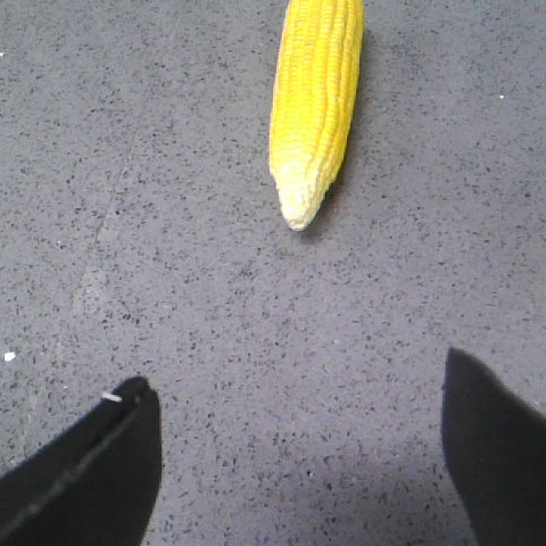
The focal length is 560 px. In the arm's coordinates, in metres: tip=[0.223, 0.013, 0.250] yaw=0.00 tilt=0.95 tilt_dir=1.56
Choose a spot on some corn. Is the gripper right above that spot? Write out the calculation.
Corn: at (316, 74)
Going straight down, the gripper lands at: (309, 527)
Error right in the image ≈ 0.010 m
Error up in the image ≈ 0.220 m
Image right, in the arm's axes = (cos(yaw), sin(yaw)) = (cos(0.00), sin(0.00)) = (1.000, 0.000)
Image up, in the arm's axes = (-sin(yaw), cos(yaw)) = (0.000, 1.000)
Move = error right × image right + error up × image up = 0.010 × (1.000, 0.000) + 0.220 × (0.000, 1.000) = (0.010, 0.220) m
Target = tip + move = (0.223, 0.013) + (0.010, 0.220) = (0.233, 0.233) m
Distance to move = √(0.010² + 0.220²) = 0.220 m
Lined up (within 0.02 m)? 0.220 ≥ 0.02, so no
